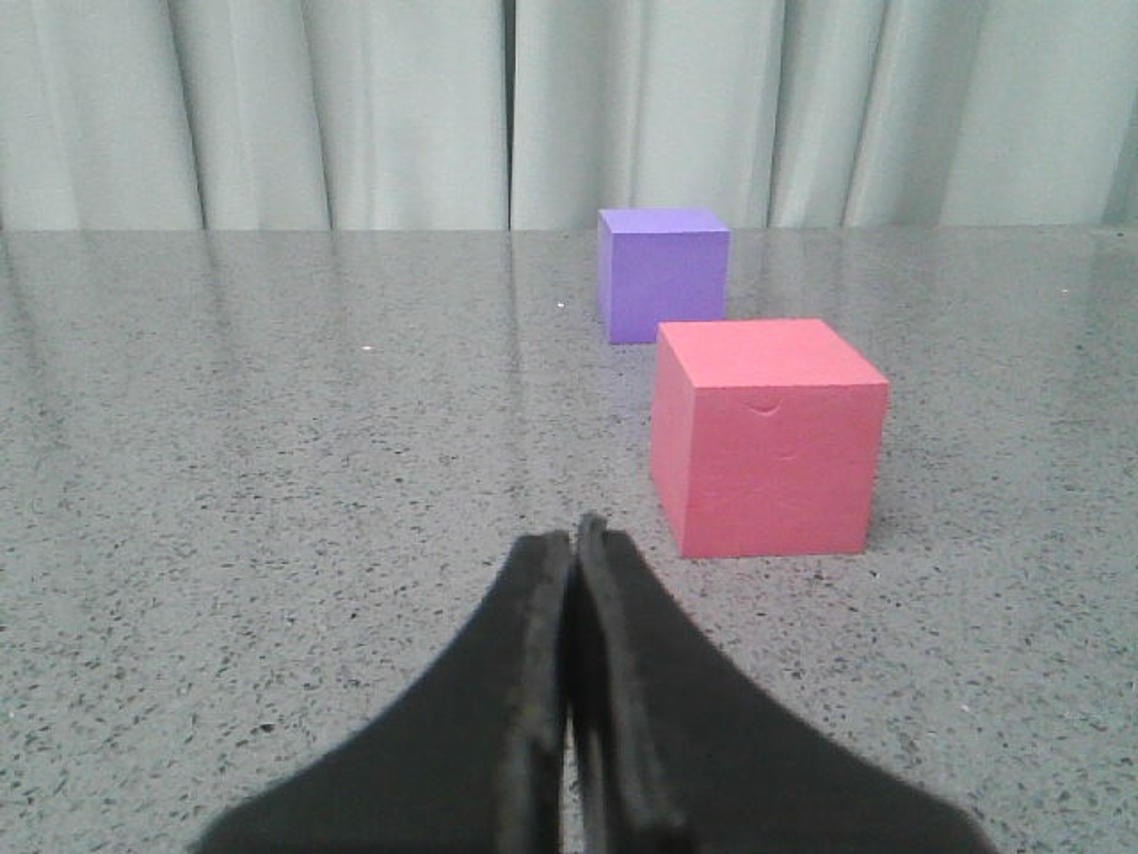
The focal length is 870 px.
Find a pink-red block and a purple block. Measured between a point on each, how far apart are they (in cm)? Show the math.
Pink-red block: pixel (769, 408), depth: about 26.1 cm
Purple block: pixel (662, 257), depth: about 44.7 cm
Gap across the image: about 7.4 cm
Depth gap = 44.7 - 26.1 = 18.6 cm
Straight-line distance = sqrt(gap across the image^2 + depth gap^2) = sqrt(7.4^2 + 18.6^2) = 20.0 cm
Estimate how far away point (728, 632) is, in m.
0.248
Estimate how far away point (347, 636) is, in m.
0.245
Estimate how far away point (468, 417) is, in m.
0.379
